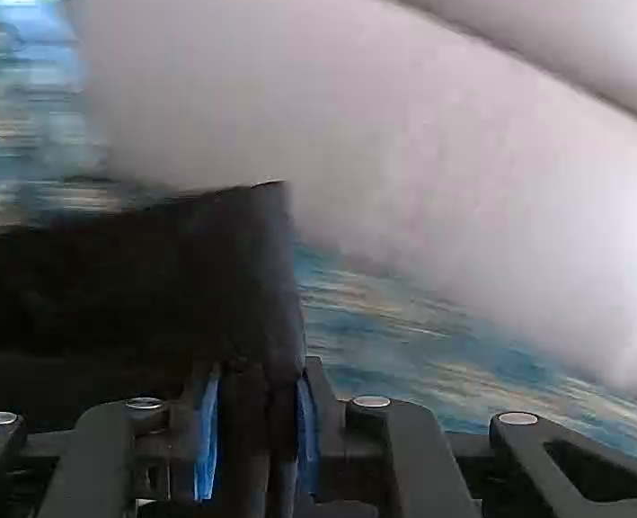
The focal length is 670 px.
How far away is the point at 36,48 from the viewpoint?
1.670ft

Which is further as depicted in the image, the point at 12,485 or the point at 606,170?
the point at 606,170

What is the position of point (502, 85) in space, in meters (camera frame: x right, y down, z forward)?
(0.163, -0.148, 0.554)

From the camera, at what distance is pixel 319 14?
1.766ft

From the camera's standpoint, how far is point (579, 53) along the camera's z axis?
0.58 meters

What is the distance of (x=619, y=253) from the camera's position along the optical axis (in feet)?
1.94

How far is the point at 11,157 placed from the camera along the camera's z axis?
47.1 cm

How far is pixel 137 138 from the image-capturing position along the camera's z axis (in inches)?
22.02

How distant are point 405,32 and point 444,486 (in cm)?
51.7

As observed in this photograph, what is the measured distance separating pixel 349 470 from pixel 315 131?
18.55 inches

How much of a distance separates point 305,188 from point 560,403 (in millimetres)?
272

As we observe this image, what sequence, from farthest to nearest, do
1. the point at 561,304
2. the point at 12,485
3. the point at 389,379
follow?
the point at 561,304, the point at 389,379, the point at 12,485

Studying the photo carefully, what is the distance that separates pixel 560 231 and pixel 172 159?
351 mm

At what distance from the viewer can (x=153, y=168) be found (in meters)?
0.56

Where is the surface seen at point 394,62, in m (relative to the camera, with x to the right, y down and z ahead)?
(0.066, -0.163, 0.541)

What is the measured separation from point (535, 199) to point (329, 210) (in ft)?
0.61

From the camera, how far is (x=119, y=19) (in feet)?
1.77

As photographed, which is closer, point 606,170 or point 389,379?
point 389,379

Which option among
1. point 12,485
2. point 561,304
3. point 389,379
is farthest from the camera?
point 561,304

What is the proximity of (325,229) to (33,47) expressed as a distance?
11.64 inches

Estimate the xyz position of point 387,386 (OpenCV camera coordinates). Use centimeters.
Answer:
(4.5, 8.2, 42.3)

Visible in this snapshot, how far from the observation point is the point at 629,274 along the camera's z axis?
1.970ft

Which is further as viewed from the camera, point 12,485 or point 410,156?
point 410,156
